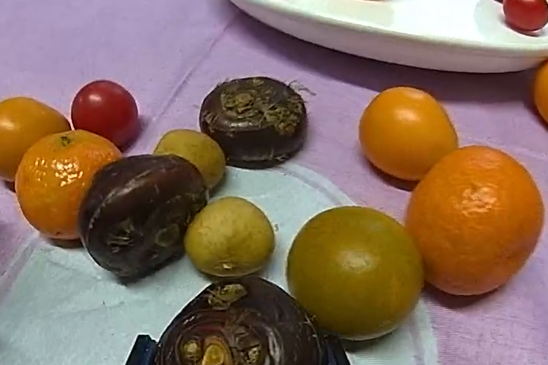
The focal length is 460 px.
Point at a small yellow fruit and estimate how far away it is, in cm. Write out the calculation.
Position in the image: (230, 238)
Edge pixels: (184, 238), (276, 235)
Size in the image = sqrt((276 - 184)^2 + (238 - 235)^2) = 92 px
True size ≈ 2.8 cm
Depth = focal length * true size / size in the image = 460 * 2.8 / 92 = 14.0 cm
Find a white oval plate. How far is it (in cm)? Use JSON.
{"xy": [424, 36], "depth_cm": 16.8}
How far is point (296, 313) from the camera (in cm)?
10.7
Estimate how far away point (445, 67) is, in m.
0.187
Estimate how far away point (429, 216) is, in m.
0.121
